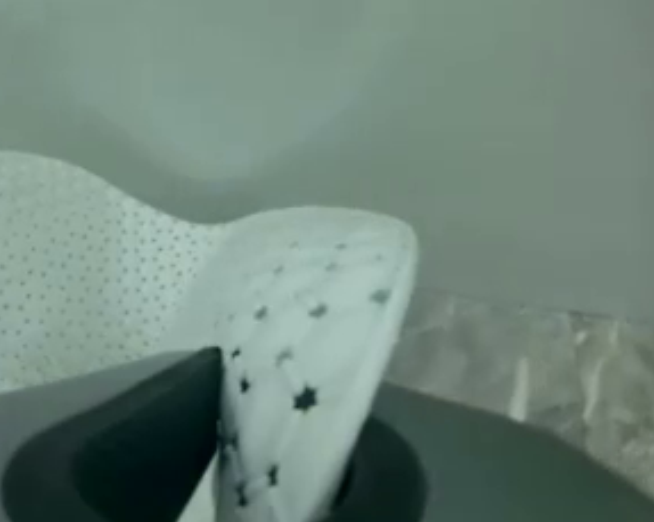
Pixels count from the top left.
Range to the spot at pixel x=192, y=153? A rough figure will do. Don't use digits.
Thirty-seven centimetres.

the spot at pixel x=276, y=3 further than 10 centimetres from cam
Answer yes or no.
Yes.

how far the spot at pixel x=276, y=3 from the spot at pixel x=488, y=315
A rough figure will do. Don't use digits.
Forty-two centimetres.

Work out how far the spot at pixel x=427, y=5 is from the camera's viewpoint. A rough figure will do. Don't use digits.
Twenty-one centimetres.

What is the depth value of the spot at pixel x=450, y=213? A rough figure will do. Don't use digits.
Thirty-six centimetres.

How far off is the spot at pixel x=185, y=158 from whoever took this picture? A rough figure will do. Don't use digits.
Thirty-eight centimetres.

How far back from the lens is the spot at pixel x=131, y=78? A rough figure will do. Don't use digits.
Thirty-one centimetres.

